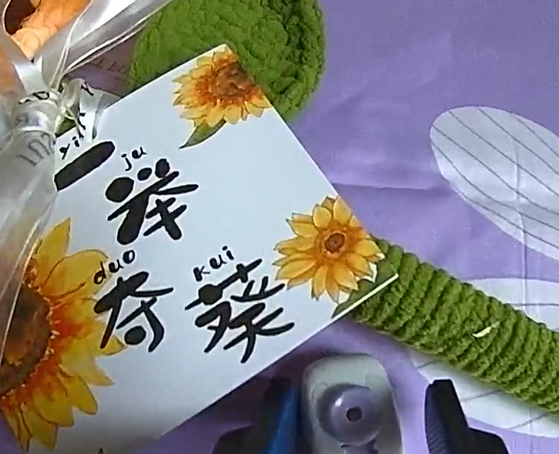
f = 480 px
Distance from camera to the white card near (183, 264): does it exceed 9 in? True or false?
False.
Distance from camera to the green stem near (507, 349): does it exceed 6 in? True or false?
False.
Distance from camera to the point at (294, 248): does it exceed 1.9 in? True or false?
True.
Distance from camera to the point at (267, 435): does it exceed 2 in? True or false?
True.
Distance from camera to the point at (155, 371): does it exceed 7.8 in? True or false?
False.
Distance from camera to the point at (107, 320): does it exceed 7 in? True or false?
False.
